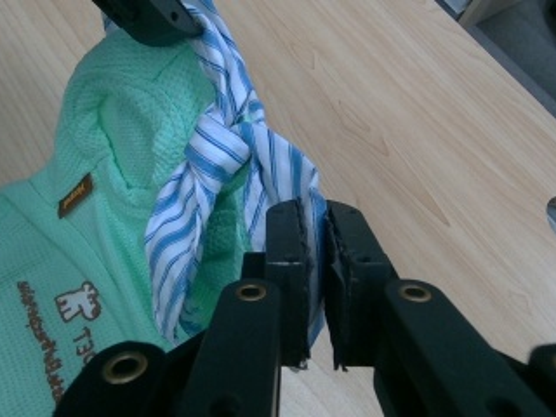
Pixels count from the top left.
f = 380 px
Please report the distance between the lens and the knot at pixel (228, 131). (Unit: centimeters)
about 10.0 centimeters

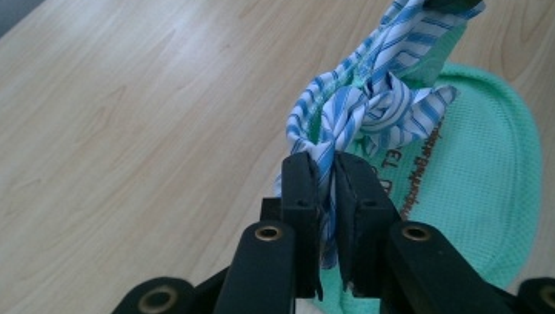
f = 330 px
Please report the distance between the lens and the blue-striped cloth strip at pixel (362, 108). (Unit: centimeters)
about 10.2 centimeters

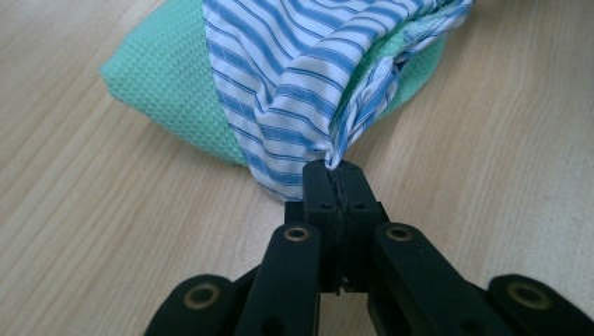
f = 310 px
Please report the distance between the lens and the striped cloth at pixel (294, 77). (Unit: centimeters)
about 9.0 centimeters

